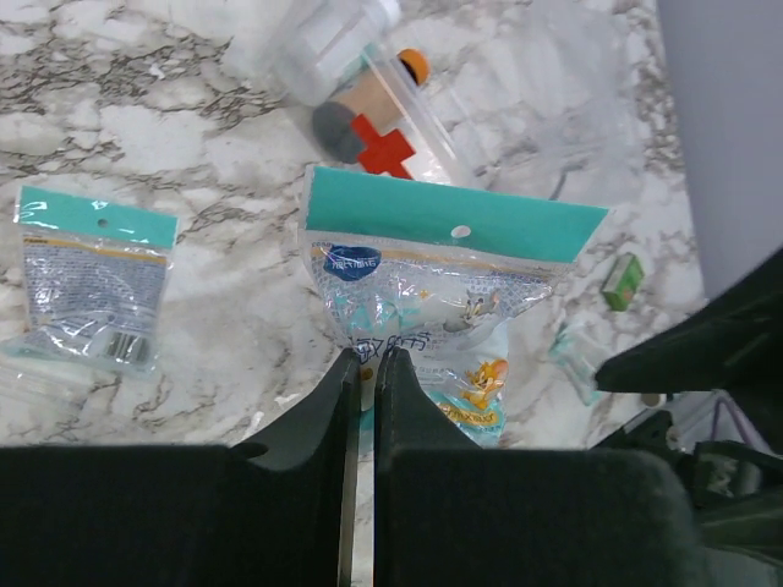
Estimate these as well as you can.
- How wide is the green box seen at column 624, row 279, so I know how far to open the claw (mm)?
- 37 mm.
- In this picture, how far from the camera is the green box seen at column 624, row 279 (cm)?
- 52.6 cm.
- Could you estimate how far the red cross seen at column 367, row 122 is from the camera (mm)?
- 294 mm.
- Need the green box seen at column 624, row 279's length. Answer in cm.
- 6.4 cm.
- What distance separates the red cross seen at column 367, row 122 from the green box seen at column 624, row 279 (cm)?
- 36.6 cm.
